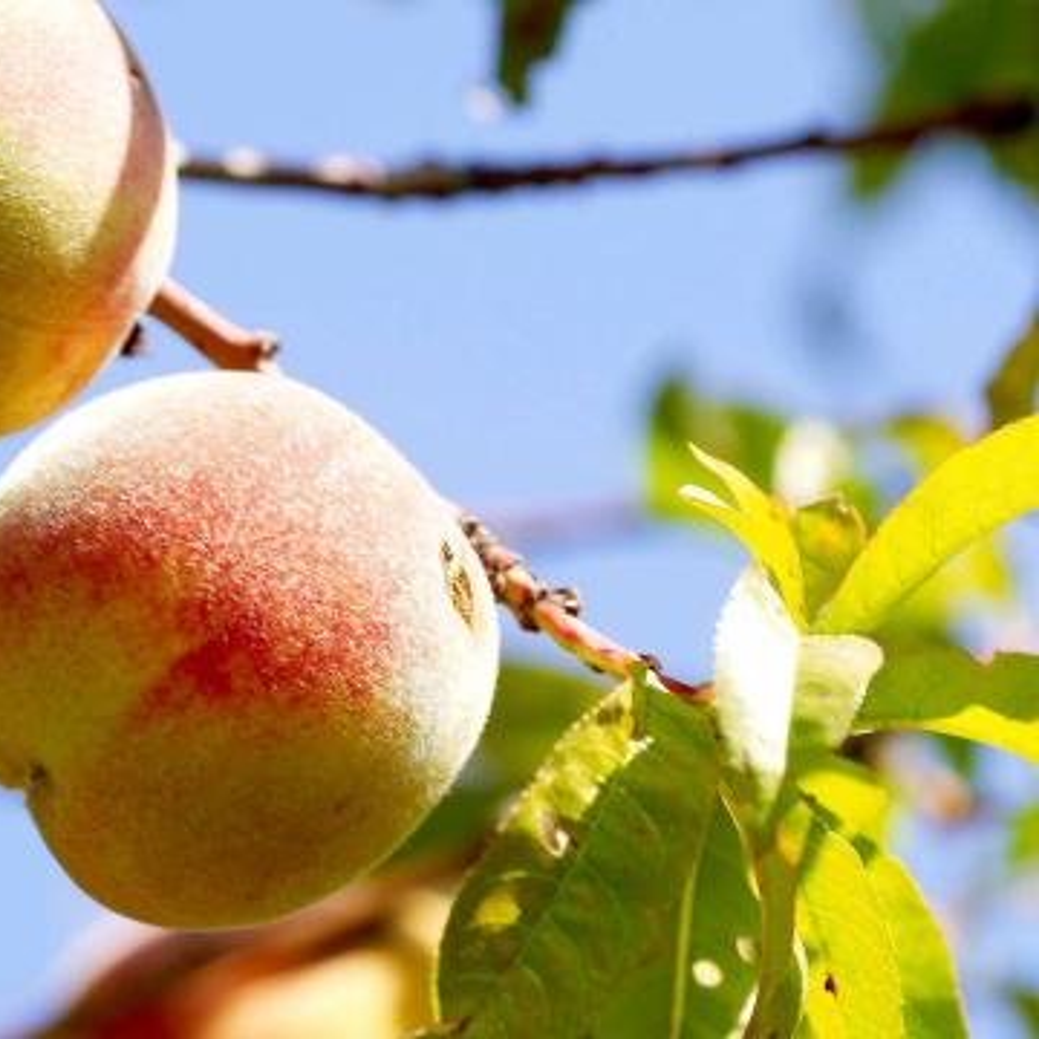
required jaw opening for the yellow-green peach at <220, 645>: 6.1 centimeters
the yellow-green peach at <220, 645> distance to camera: 45.0 centimeters
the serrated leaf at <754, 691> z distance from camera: 42.1 centimeters
